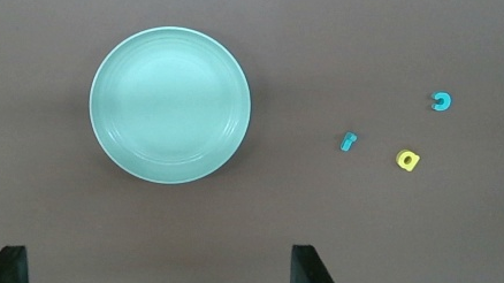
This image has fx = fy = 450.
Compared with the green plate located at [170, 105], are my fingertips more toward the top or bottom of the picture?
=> The fingertips are nearer the bottom of the picture than the green plate located at [170, 105].
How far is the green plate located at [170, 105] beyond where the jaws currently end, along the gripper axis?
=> It's 41.0 cm.
